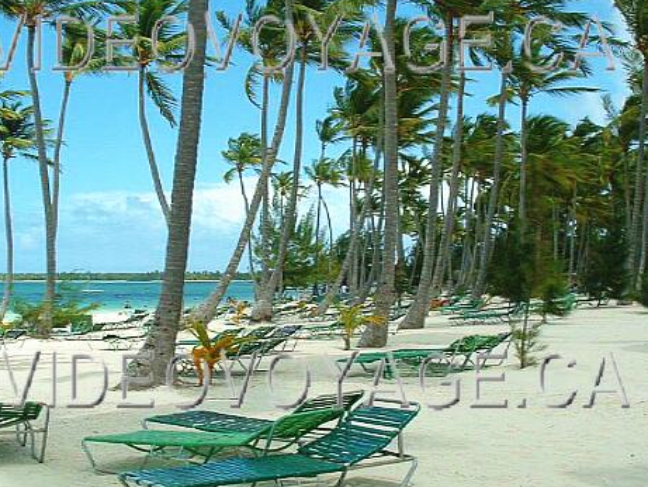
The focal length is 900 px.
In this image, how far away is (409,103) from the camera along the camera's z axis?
32.3 metres

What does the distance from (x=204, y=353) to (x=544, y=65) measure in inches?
1083

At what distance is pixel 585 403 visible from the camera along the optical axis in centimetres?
998

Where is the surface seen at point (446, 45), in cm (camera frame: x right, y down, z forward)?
(291, -470, 2127)

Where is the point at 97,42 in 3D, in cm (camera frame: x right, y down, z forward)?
(-669, -592, 2651)

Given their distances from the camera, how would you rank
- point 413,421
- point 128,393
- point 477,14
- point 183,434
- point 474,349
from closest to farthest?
1. point 183,434
2. point 413,421
3. point 128,393
4. point 474,349
5. point 477,14

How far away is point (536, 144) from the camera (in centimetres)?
4434

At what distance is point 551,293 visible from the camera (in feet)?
57.6

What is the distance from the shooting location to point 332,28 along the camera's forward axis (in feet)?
62.5

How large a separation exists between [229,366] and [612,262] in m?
21.5

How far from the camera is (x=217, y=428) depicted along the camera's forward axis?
7162 millimetres

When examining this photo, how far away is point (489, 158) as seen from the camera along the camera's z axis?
45766mm

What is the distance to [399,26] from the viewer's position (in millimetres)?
27449

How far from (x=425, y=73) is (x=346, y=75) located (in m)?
3.85

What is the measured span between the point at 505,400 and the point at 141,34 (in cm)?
1911

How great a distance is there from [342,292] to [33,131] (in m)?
30.8

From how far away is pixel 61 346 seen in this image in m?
19.7

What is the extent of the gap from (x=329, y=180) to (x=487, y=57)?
2583 cm

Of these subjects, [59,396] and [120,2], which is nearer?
[59,396]

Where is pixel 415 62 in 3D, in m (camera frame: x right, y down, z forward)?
(3.05, -6.04, 29.91)

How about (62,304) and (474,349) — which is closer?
(474,349)

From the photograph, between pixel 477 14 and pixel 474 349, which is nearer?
pixel 474 349

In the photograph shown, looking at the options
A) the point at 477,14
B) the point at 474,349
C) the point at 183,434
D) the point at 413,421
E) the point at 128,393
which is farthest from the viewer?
the point at 477,14
